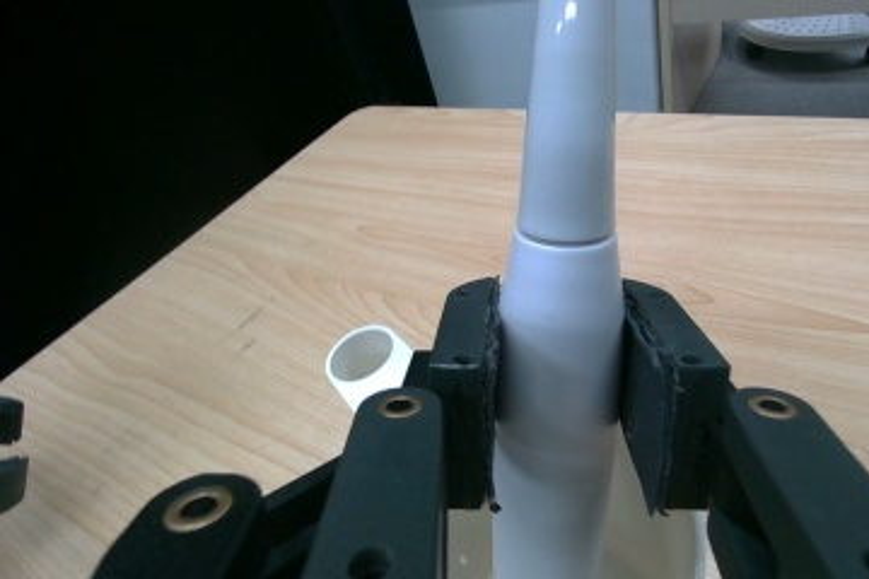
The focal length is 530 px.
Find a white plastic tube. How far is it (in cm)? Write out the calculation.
Position in the image: (558, 307)
Endpoints: (503, 287), (621, 291)
Span in pixels = sqrt((621 - 503)^2 + (291 - 287)^2) = 118 px
Real span ≈ 2.0 cm
Distance = focal length * real span / span in pixels = 530 * 2.0 / 118 = 9.0 cm
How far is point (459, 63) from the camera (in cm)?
129.2
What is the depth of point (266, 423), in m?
0.274
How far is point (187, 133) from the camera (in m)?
1.005
